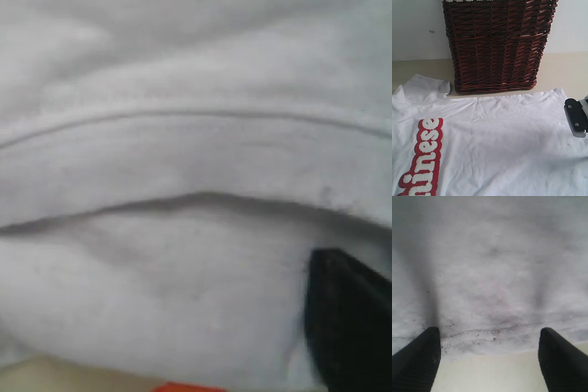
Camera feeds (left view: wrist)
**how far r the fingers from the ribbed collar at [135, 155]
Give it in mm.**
about 33 millimetres

